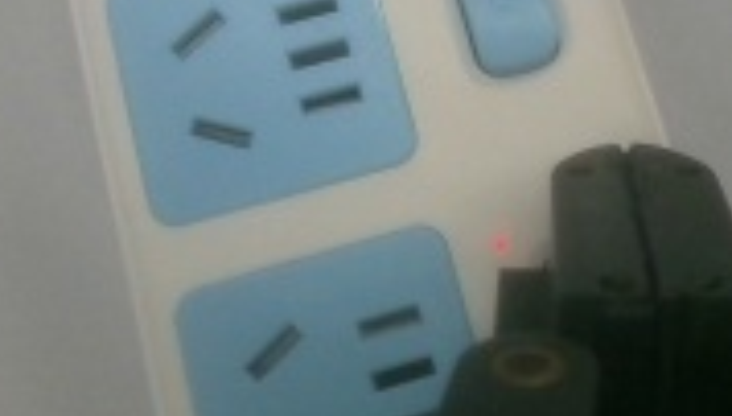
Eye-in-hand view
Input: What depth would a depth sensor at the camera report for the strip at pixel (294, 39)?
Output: 0.118m
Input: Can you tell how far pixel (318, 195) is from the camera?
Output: 0.115m
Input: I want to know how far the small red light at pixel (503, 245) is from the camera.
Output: 0.111m
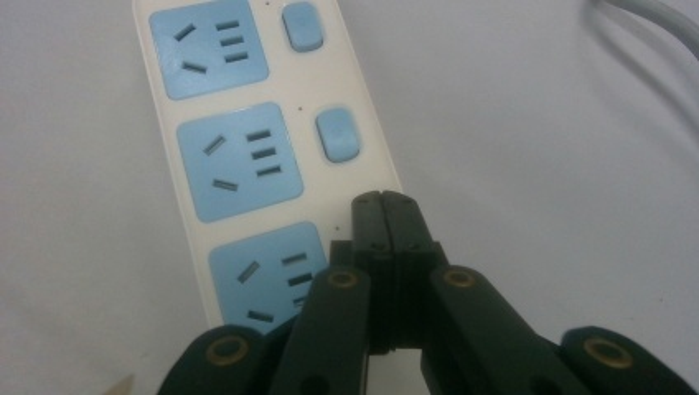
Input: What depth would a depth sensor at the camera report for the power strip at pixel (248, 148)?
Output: 0.115m
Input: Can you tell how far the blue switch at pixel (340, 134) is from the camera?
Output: 0.118m
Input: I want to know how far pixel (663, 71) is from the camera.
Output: 0.176m
